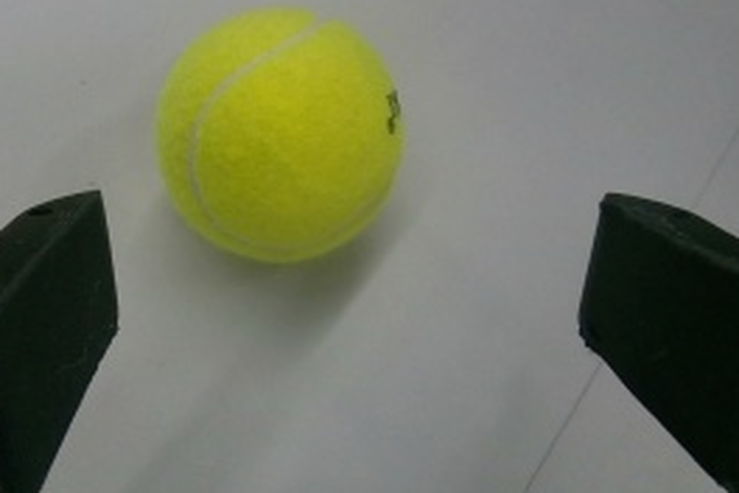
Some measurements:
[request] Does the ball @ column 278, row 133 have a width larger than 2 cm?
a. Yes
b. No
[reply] a.
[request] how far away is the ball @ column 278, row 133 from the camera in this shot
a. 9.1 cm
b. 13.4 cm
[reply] b.
